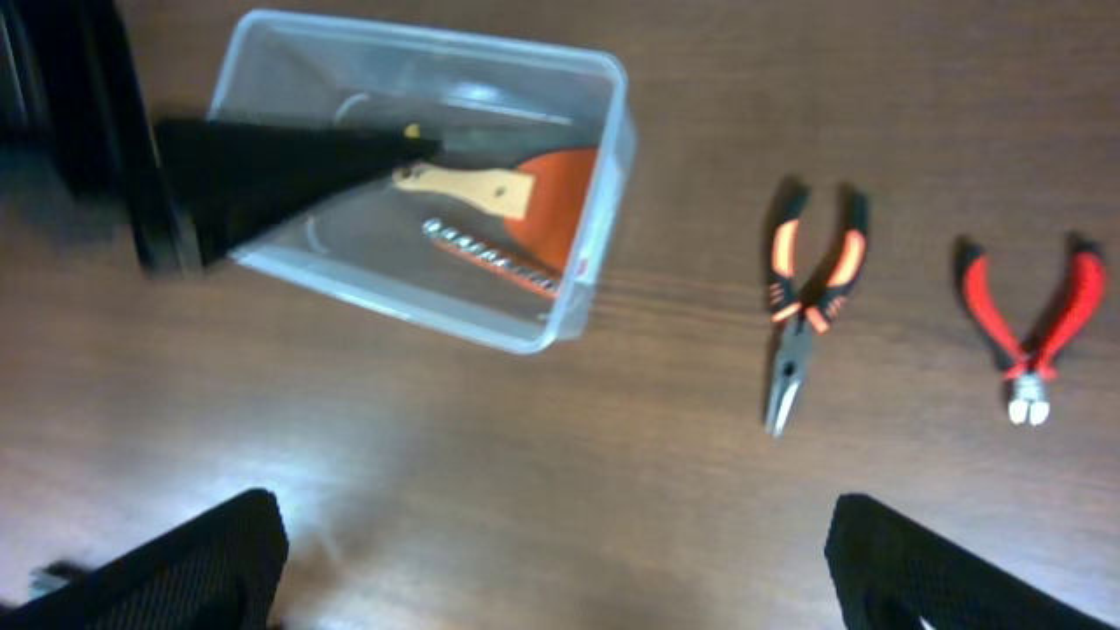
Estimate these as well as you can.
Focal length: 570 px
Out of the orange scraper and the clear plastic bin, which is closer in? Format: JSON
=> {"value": "orange scraper"}
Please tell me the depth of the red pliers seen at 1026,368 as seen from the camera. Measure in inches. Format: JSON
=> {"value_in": 13.1}
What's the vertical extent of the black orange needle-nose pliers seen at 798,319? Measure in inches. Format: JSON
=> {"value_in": 0.7}
